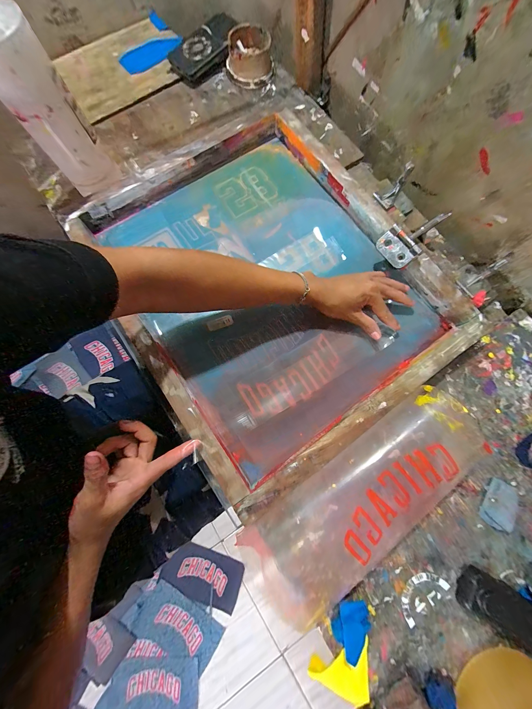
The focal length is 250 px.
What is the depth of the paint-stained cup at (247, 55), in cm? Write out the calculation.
Endpoints: (249, 23), (249, 88)
True size ≈ 13.3 cm
Size in the image = 88 − 23 = 65 px
Distance from the camera = focal length × true size ÷ size in the image = 250 × 13.3 ÷ 65 = 51.2 cm
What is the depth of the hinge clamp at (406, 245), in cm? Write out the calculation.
Endpoints: (390, 266), (450, 212)
True size ≈ 12.8 cm
Size in the image = √((450 − 390)² + (266 − 212)²) = 81 px
Distance from the camera = focal length × true size ÷ size in the image = 250 × 12.8 ÷ 81 = 39.5 cm
